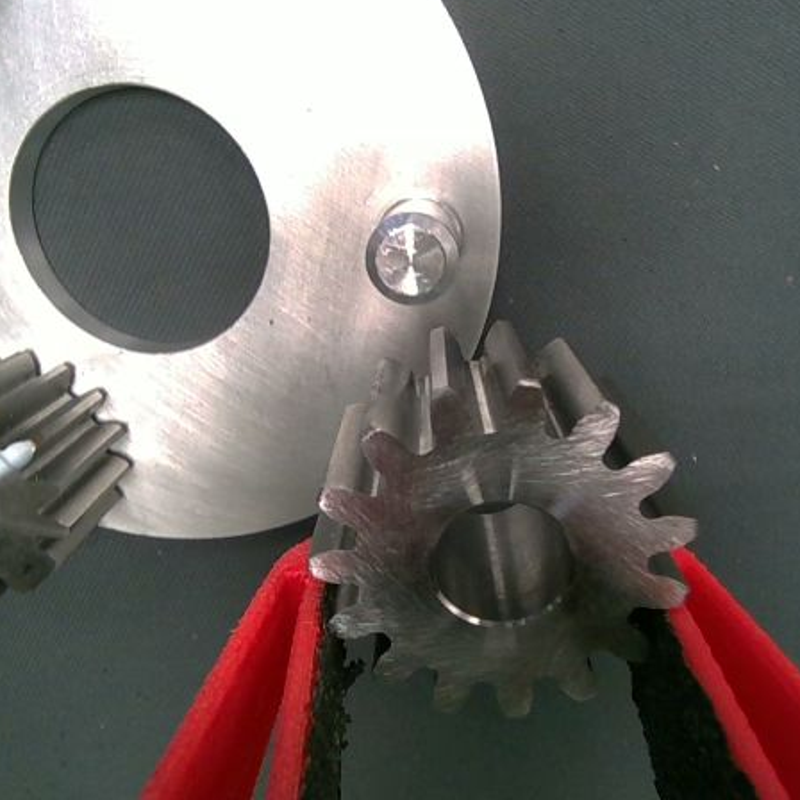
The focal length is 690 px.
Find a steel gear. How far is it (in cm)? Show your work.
Location: (481, 540)
Edge pixels: (372, 402), (599, 649)
Apparent span = √((599 - 372)² + (649 - 402)²) = 335 px
True span ≈ 3.7 cm
Distance = focal length · true span / apparent span = 690 · 3.7 / 335 = 7.6 cm
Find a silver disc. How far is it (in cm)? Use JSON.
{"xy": [324, 50], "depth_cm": 12.0}
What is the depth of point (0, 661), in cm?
17.6
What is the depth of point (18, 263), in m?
0.136
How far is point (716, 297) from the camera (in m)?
0.139
